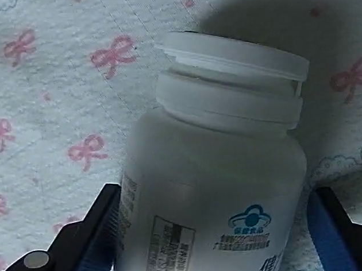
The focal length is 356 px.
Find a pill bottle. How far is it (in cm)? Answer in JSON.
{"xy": [208, 227], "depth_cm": 7.6}
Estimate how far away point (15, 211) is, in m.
0.125
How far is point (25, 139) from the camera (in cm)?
11.9
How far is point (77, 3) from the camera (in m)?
0.109
